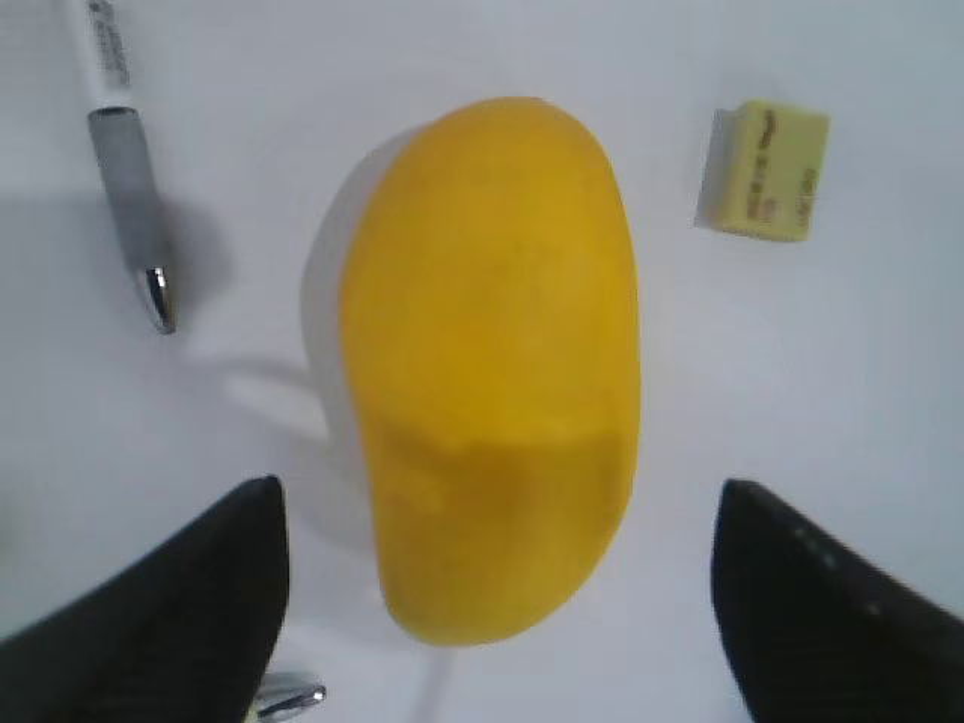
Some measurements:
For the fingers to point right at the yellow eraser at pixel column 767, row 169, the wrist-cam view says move up.
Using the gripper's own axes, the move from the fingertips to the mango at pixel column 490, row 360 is 0.1 inches to the left, 0.8 inches up and 1.2 inches forward.
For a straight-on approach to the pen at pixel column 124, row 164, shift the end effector 3.5 inches to the left and 2.0 inches up.
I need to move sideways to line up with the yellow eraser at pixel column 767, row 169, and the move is 2.6 inches to the right.
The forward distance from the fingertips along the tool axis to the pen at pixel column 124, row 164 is 3.2 inches.
